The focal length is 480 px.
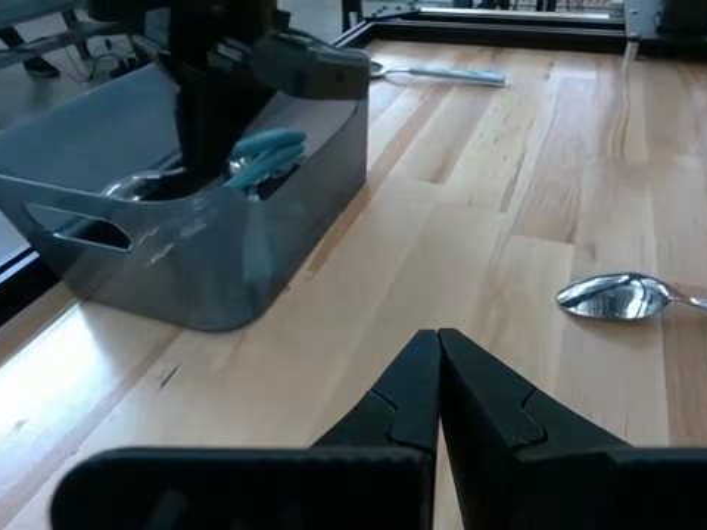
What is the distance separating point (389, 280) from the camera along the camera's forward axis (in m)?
0.26

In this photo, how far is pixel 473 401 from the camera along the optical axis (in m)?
0.07

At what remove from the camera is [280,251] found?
0.827 feet

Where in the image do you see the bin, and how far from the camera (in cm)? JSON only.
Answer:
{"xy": [176, 221], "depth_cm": 19.2}

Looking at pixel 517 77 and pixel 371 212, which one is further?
pixel 517 77

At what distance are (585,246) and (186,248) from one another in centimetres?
21.3

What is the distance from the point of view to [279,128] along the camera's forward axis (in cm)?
36.9

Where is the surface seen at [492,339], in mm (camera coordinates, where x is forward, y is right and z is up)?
(221, 66, -35)

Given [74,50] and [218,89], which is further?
[74,50]

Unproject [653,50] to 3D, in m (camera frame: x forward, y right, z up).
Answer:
(0.488, 0.326, 0.234)

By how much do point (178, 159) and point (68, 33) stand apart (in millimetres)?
3985

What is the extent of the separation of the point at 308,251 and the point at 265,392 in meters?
0.10

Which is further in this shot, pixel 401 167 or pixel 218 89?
pixel 401 167

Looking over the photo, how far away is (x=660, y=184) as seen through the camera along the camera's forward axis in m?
0.31

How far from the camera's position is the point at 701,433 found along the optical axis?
0.565 feet

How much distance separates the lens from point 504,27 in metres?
0.57

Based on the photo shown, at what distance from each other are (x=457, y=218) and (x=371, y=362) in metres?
0.12

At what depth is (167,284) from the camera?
8.77 inches
